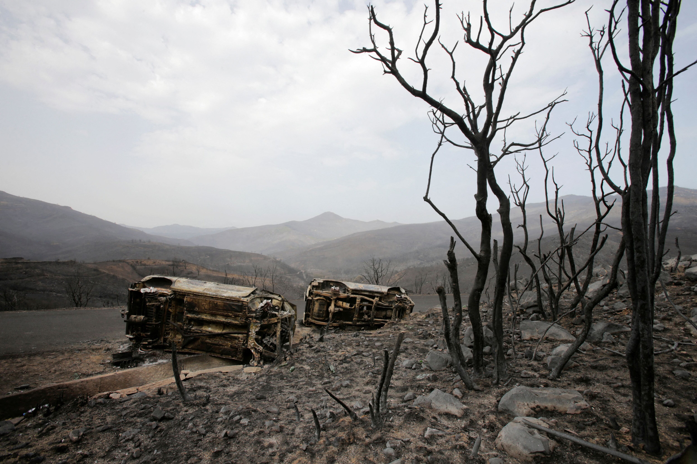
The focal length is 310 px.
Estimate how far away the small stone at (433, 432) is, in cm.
285.2
